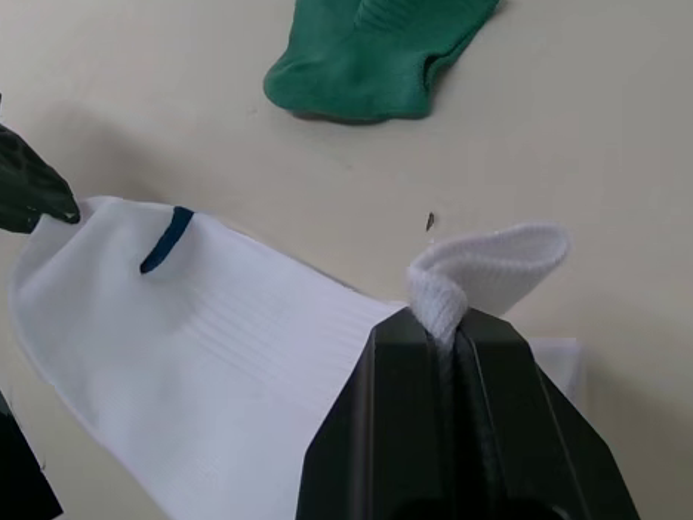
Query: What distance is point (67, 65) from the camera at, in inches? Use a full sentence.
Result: Along the camera's viewing axis, point (67, 65) is 14.6 in out.
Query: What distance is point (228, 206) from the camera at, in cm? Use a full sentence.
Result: From the viewpoint of this photo, point (228, 206) is 24.1 cm away.
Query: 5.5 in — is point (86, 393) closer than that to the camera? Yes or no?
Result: no
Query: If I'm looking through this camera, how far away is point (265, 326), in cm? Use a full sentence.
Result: The distance between the lens and point (265, 326) is 19.8 cm.
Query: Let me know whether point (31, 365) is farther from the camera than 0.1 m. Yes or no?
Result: yes
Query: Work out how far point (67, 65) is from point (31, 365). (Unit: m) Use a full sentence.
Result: As the crow flies, point (67, 65) to point (31, 365) is 0.208 m.
